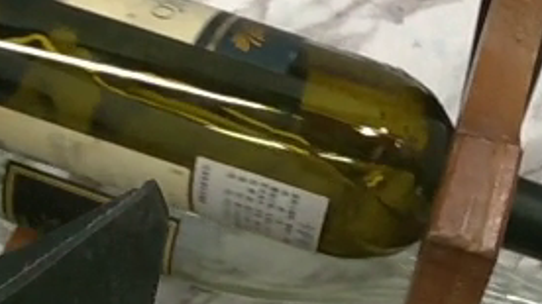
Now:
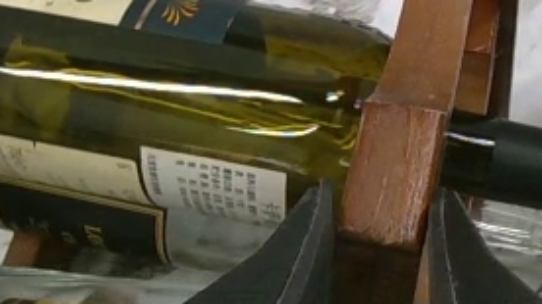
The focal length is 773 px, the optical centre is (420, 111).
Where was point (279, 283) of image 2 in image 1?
on the gripper
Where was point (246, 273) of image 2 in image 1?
on the gripper
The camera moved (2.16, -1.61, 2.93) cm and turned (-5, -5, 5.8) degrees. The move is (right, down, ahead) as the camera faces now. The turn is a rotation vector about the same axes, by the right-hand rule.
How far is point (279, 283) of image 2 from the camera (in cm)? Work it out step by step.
Same point in image 1: it moves with the camera, so can't triangulate
Depth by eye: about 9.7 cm
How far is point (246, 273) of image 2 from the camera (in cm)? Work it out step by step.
Same point in image 1: it moves with the camera, so can't triangulate
Depth by eye: about 10.0 cm
